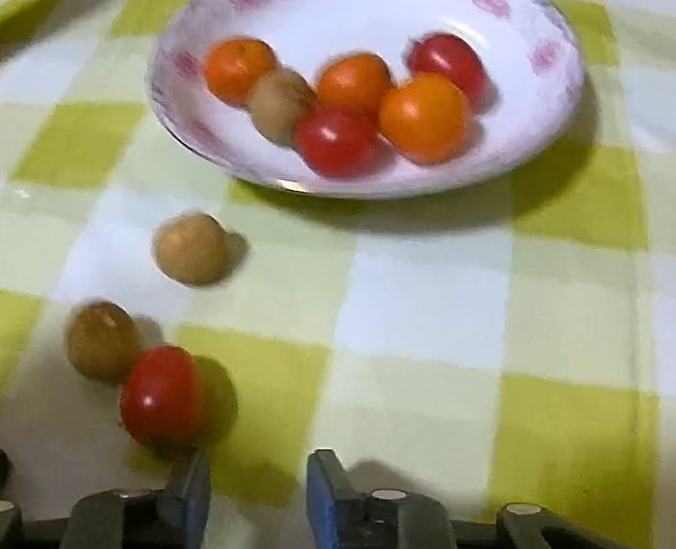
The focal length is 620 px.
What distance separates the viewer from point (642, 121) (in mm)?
254

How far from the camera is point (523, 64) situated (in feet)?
0.850

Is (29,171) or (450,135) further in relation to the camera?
(29,171)

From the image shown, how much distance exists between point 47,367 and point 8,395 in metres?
0.018

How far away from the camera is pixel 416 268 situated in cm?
22.0

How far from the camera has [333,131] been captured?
0.222m

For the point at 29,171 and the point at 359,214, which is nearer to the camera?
the point at 359,214

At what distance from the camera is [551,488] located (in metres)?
0.173

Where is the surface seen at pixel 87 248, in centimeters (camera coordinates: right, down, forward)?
(-10.0, -1.1, 23.6)

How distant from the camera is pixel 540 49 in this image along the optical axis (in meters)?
0.253

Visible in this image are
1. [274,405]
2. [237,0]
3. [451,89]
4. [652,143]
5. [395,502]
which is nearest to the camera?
[395,502]

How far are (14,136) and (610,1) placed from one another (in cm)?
32.7

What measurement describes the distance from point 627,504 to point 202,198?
19.2 centimetres

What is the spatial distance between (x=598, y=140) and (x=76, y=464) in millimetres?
241

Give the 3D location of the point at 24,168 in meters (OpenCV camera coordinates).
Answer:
(-0.146, -0.052, 0.265)

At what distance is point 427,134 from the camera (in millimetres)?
221

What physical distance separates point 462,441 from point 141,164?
0.176 m

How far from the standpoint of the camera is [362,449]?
185 mm

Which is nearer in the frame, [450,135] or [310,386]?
[310,386]

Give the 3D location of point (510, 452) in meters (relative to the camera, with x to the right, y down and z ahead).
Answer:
(0.054, 0.053, 0.180)

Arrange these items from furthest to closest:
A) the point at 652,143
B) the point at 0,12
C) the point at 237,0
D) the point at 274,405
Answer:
1. the point at 0,12
2. the point at 237,0
3. the point at 652,143
4. the point at 274,405

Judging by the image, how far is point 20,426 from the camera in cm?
19.2

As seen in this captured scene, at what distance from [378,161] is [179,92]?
0.089m
